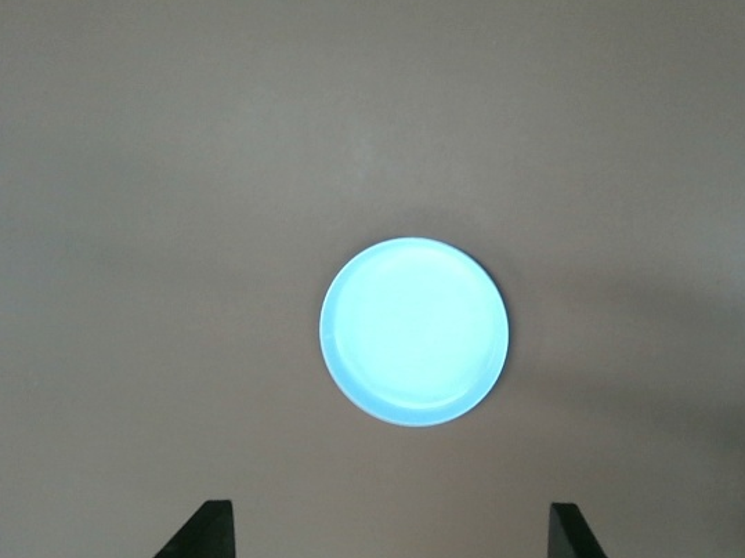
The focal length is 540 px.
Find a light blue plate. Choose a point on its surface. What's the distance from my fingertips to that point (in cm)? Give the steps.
Where the fingertips would meet: pixel (391, 533), depth ≈ 16.4 cm
Light blue plate: pixel (412, 323), depth ≈ 53.3 cm
Ahead = object depth − fingertip depth = 53.3 − 16.4 = 36.9 cm
Right of the fingertips ≈ -0.2 cm
Down from the fingertips ≈ -6.9 cm
Distance = √(ahead² + right² + down²) = √(36.9² + (-0.2)² + (-6.9)²) = 37.5 cm
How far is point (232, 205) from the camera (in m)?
0.545
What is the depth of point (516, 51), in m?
0.475
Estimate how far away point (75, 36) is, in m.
0.539
